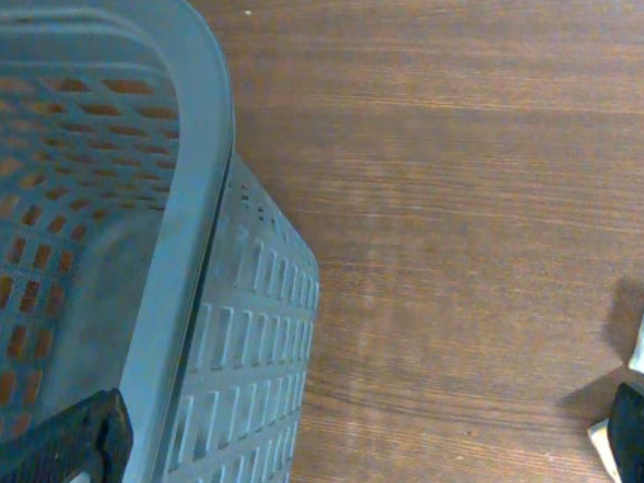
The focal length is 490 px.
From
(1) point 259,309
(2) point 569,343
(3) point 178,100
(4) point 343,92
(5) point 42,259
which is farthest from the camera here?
(4) point 343,92

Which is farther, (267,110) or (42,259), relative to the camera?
(267,110)

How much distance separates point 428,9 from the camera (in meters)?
0.467

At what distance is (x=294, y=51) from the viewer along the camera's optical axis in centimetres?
50.2

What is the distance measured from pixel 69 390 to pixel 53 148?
0.224 metres

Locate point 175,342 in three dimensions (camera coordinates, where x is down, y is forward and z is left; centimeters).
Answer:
(3.0, 14.9, 4.3)

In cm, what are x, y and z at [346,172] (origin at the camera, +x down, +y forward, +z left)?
(-6.4, 45.3, -2.4)

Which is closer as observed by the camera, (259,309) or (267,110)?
(259,309)

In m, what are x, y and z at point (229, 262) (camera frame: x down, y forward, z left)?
(0.009, 0.211, 0.038)

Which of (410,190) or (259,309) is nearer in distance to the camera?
(259,309)

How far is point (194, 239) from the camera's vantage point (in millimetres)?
153

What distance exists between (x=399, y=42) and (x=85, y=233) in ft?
1.131

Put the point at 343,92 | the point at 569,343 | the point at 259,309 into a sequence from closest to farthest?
the point at 259,309
the point at 569,343
the point at 343,92

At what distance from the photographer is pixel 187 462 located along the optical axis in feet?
0.618

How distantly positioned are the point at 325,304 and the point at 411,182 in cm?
13.2

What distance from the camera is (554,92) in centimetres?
41.1

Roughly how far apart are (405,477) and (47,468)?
0.354m

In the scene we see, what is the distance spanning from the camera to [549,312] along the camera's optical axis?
1.220ft

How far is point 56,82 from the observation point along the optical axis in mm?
251

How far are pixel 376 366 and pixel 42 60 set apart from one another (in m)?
0.306

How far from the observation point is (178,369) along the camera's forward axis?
0.152 meters

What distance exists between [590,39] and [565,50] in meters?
0.024

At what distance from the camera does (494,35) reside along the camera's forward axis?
440 mm
